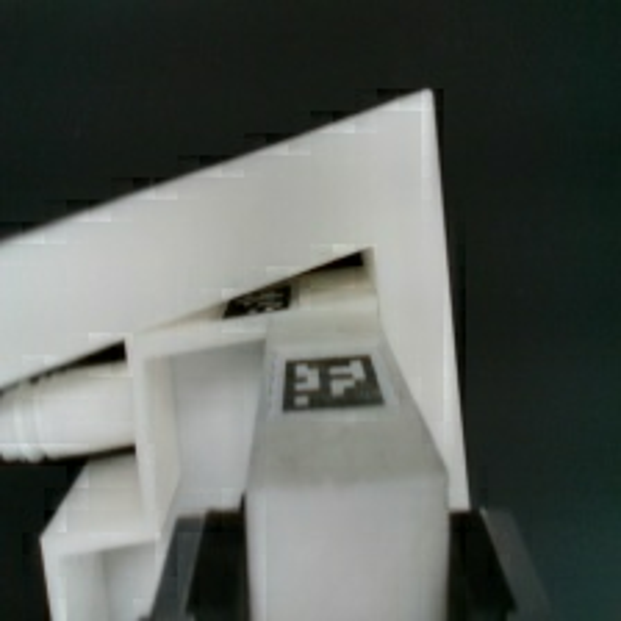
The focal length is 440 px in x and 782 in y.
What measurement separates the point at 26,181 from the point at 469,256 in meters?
0.150

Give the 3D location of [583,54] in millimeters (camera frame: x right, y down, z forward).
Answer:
(90, -47, 147)

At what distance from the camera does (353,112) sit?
5.76 inches

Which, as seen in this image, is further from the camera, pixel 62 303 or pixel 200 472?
pixel 200 472

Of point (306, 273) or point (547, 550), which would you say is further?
point (547, 550)

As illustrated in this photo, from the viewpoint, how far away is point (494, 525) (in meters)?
0.081

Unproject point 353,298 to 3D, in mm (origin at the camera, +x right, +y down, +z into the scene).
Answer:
(10, -1, 119)

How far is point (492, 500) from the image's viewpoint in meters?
0.165

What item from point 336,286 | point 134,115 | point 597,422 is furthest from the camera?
point 597,422

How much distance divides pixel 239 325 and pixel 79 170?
64 mm

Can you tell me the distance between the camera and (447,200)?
15.1 centimetres

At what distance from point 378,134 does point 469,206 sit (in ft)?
0.161

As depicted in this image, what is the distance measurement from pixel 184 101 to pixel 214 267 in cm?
4.1

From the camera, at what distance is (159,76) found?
142mm

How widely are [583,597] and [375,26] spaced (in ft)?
0.482

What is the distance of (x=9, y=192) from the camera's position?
144 millimetres

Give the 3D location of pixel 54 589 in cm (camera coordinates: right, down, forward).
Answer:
(-7.9, 4.8, 13.3)

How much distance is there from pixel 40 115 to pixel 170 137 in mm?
41

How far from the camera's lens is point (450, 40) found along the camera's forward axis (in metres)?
0.145

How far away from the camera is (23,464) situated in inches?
6.08

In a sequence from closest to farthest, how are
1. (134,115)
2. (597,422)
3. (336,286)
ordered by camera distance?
1. (336,286)
2. (134,115)
3. (597,422)

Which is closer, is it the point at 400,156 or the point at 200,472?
the point at 400,156

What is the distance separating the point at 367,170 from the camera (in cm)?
12.1
